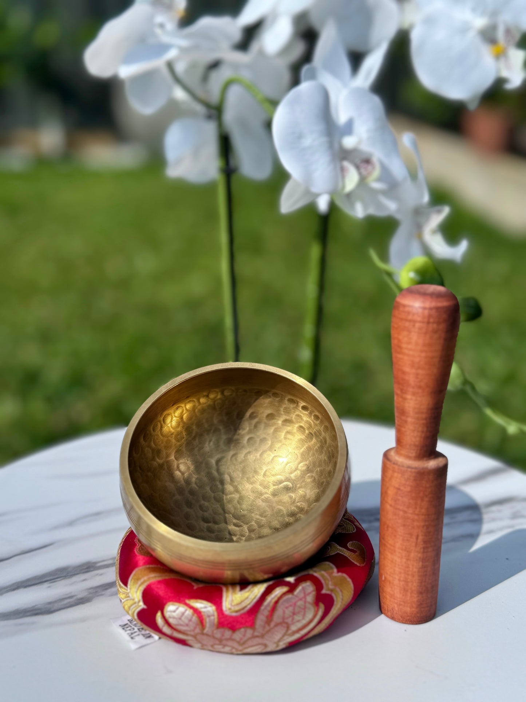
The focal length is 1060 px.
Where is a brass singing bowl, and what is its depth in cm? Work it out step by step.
Pixel: (236, 472)
Endpoints: (122, 498), (345, 447)
Size in the image = √((345 − 122)² + (498 − 447)²) = 229 px
Physical size ≈ 10.0 cm
Depth = focal length × physical size ÷ size in the image = 1060 × 10.0 ÷ 229 = 46.3 cm
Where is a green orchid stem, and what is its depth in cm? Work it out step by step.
Pixel: (225, 199)
Endpoints: (225, 81), (233, 359)
Size in the image = √((233 − 225)² + (359 − 81)²) = 278 px
Physical size ≈ 14.4 cm
Depth = focal length × physical size ÷ size in the image = 1060 × 14.4 ÷ 278 = 54.9 cm
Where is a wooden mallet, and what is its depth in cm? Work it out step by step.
Pixel: (415, 453)
Endpoints: (404, 622), (426, 285)
Size in the image = √((426 − 404)² + (622 − 285)²) = 338 px
Physical size ≈ 13.1 cm
Depth = focal length × physical size ÷ size in the image = 1060 × 13.1 ÷ 338 = 41.1 cm
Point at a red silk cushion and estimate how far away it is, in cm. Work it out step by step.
Pixel: (245, 602)
Endpoints: (125, 608), (369, 579)
Size in the image = √((369 − 125)² + (608 − 579)²) = 246 px
Physical size ≈ 9.6 cm
Depth = focal length × physical size ÷ size in the image = 1060 × 9.6 ÷ 246 = 41.4 cm
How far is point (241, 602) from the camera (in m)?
0.41
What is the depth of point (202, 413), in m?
0.48
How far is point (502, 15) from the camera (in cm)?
48.4
